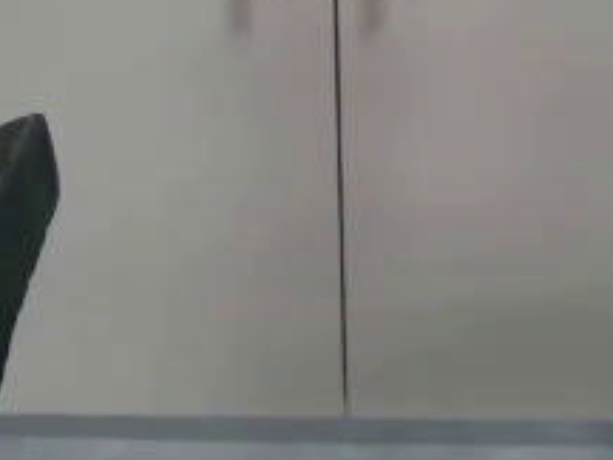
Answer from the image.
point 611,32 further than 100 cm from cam No
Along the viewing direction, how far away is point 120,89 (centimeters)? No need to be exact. 60 cm from the camera.
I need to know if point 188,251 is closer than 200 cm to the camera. Yes
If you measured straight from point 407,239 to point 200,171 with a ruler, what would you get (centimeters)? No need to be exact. ~16 cm
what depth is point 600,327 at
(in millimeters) Close to 739 mm.
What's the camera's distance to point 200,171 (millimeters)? Its depth is about 643 mm.
